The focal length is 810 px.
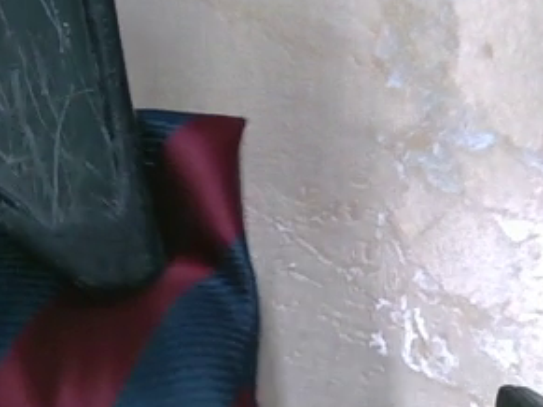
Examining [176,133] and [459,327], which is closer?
[176,133]

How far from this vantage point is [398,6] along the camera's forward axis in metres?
0.23

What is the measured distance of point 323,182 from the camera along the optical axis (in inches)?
8.29

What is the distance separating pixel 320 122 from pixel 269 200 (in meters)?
0.03

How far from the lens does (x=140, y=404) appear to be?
11.5 centimetres

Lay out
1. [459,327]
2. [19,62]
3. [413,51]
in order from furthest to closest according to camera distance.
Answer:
[413,51]
[459,327]
[19,62]

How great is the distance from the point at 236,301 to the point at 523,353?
0.330ft

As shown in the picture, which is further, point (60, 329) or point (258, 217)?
point (258, 217)

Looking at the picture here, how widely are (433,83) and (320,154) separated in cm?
3.7

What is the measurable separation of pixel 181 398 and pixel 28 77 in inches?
2.02

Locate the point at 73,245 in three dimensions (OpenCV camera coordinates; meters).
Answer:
(-0.030, 0.006, 0.122)

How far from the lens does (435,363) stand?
0.19 metres

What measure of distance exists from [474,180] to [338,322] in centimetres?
5.2

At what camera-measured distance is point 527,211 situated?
207 mm

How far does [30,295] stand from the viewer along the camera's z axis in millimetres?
123

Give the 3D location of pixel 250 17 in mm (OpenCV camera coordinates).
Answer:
(-5, -51, 227)

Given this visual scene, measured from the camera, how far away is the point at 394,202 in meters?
0.21

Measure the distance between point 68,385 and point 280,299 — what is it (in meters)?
0.09

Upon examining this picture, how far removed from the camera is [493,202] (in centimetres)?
20.8

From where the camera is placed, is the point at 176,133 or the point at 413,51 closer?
the point at 176,133

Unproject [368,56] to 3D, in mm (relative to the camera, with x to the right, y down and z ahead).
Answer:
(27, -39, 223)

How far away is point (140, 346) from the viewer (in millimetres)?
119

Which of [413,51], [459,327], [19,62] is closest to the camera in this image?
[19,62]
